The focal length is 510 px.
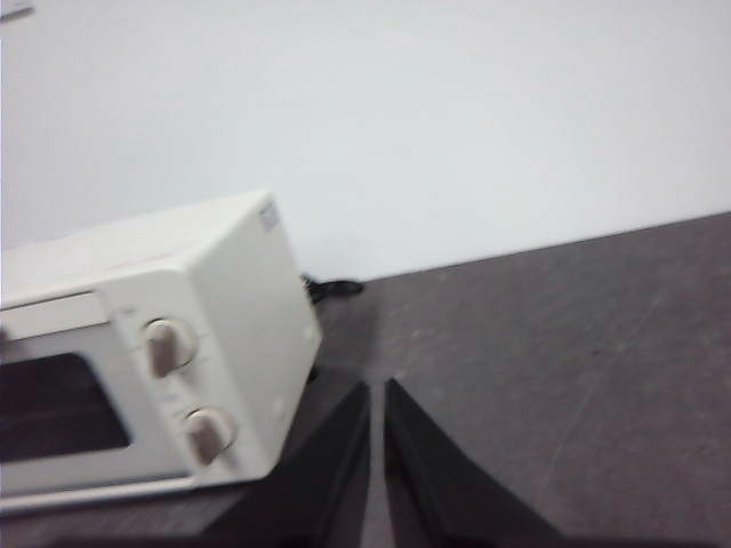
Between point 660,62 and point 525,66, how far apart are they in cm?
16.1

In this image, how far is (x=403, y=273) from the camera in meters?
0.766

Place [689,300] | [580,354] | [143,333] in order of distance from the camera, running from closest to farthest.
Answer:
[143,333]
[580,354]
[689,300]

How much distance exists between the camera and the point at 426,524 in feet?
0.233

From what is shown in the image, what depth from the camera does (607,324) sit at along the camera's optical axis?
51.5 centimetres

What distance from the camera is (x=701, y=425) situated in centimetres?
37.0

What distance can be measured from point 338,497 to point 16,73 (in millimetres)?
820

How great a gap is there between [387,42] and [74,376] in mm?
504

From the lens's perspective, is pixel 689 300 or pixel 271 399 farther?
pixel 689 300

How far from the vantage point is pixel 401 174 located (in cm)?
70.3

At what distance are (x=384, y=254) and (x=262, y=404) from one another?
403 mm

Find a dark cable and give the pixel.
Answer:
(332, 289)

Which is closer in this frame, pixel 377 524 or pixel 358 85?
pixel 377 524

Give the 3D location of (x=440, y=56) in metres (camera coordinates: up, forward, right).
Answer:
(0.268, 0.641, 0.082)

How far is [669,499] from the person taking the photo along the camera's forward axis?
1.055 feet

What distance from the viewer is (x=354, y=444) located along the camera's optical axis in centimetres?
9.0

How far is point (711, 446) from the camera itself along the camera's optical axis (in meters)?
0.351

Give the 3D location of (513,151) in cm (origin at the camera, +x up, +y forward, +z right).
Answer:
(16.1, 68.2, 18.3)
